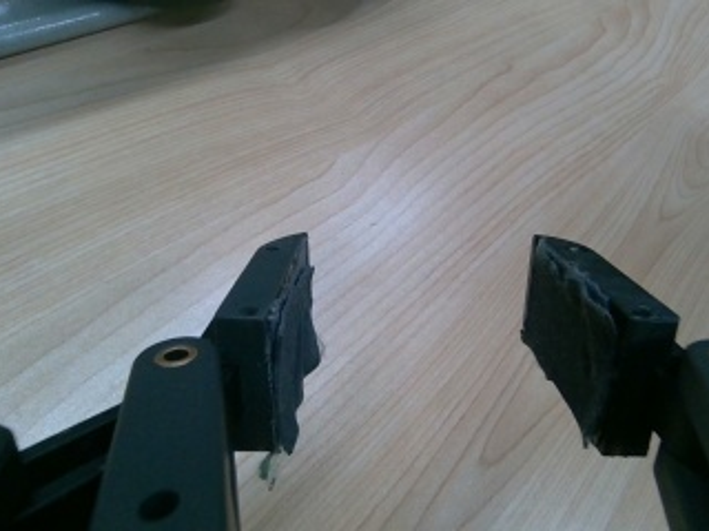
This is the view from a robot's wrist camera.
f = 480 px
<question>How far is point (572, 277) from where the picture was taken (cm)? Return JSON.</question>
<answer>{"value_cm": 8.5}</answer>
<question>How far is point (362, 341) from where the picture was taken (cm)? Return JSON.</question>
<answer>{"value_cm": 17.8}</answer>
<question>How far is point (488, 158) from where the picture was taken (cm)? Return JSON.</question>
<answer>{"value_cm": 24.9}</answer>
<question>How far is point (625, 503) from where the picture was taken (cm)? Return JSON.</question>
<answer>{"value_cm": 17.3}</answer>
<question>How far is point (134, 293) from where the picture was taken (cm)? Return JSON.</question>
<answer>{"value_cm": 16.5}</answer>
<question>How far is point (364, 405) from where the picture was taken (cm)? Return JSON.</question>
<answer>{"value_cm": 16.6}</answer>
